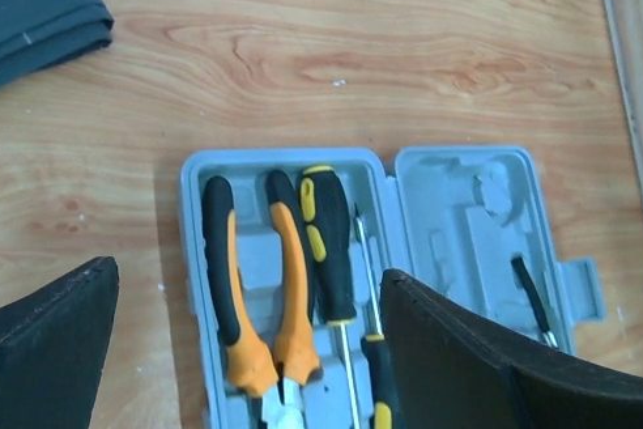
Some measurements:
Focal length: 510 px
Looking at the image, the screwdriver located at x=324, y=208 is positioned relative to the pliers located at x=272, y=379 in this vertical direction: up.
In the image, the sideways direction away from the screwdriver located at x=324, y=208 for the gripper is left.
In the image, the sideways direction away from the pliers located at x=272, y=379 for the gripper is left.
